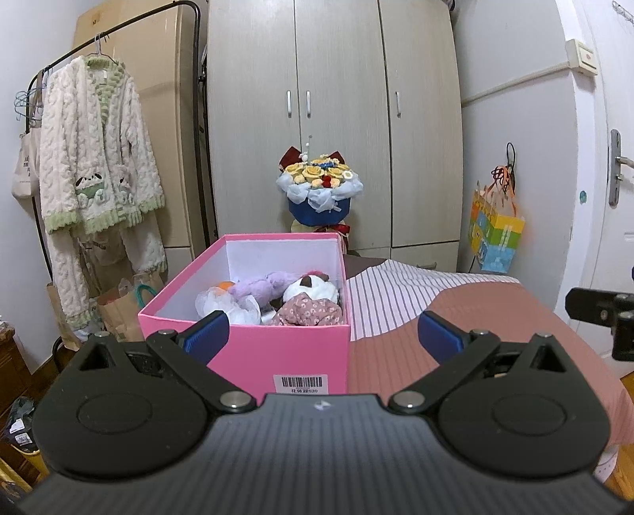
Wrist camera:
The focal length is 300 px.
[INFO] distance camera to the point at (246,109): 1.01 m
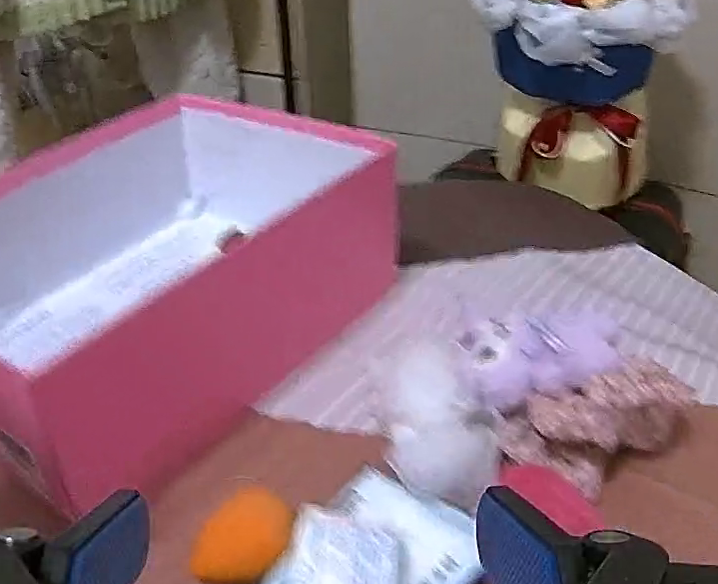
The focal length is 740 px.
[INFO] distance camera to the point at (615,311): 0.50 m
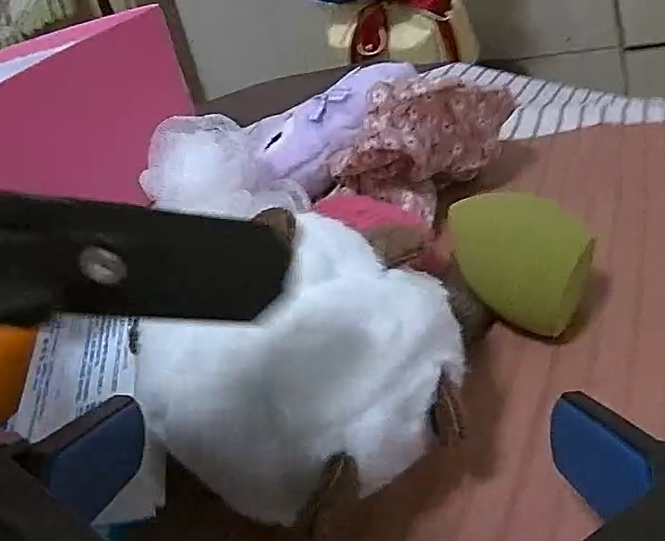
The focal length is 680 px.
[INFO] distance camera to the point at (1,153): 0.31 m
